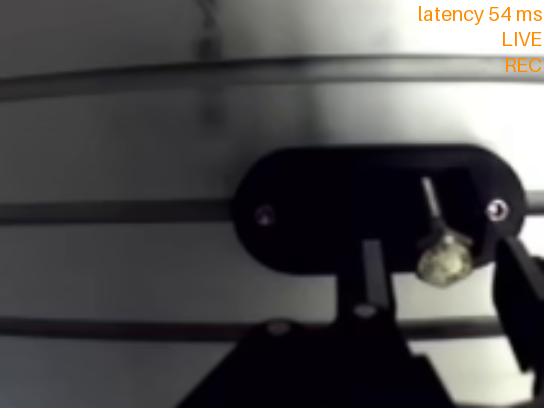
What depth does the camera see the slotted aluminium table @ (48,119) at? About 0.231 m.
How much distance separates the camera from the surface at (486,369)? About 0.240 m.
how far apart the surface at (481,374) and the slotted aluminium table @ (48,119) About 0.198 m.
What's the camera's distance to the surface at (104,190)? About 0.235 m.
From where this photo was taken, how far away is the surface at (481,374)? About 0.241 m.
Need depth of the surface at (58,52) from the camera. About 0.224 m.
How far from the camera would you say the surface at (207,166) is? About 0.229 m.
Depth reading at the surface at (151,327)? About 0.255 m.
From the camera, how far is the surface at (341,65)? About 0.222 m.
